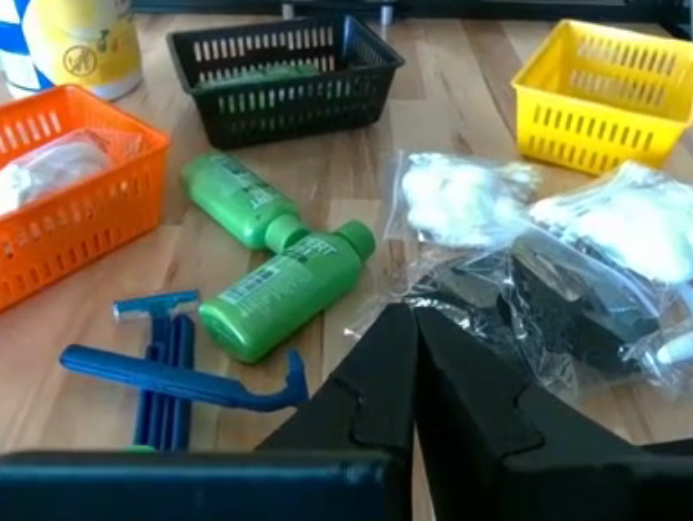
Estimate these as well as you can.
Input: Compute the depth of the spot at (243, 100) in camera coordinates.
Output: approximately 39.8 centimeters
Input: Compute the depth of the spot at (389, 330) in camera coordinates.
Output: approximately 9.4 centimeters
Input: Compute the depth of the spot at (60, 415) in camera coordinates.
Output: approximately 25.6 centimeters
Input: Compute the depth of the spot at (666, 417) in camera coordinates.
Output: approximately 25.4 centimeters
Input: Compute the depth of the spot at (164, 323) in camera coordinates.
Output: approximately 28.6 centimeters
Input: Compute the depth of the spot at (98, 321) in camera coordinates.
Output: approximately 29.7 centimeters
